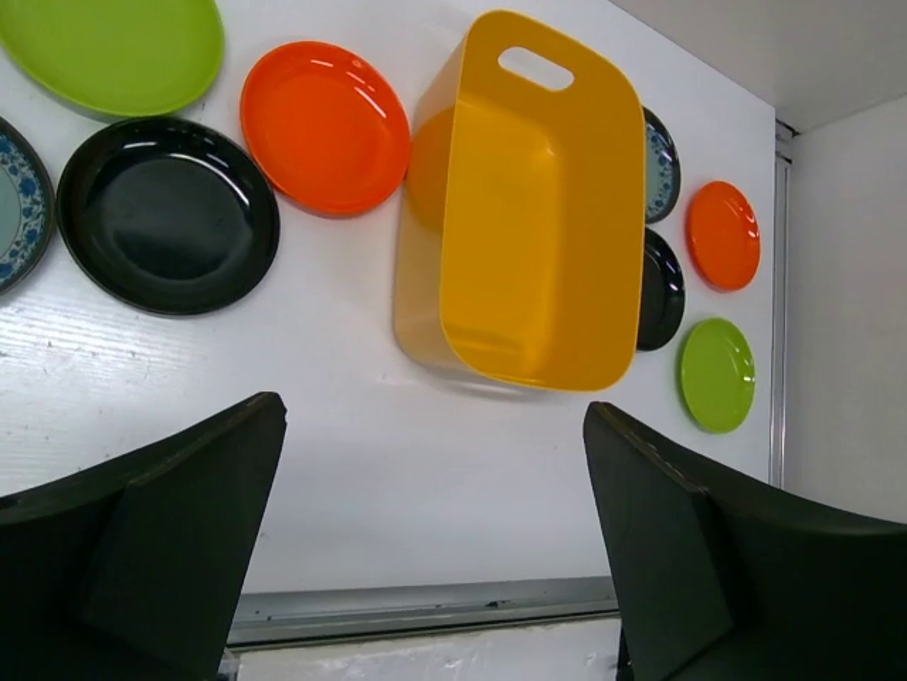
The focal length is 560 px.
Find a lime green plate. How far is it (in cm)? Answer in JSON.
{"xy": [716, 361], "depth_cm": 74.1}
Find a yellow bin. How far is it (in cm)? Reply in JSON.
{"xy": [517, 287], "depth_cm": 58.4}
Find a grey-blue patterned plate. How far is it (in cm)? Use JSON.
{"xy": [26, 190], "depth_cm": 37.5}
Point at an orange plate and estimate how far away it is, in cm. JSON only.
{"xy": [326, 126], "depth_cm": 49.0}
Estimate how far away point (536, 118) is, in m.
0.591
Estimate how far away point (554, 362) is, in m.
0.573
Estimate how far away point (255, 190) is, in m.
0.446
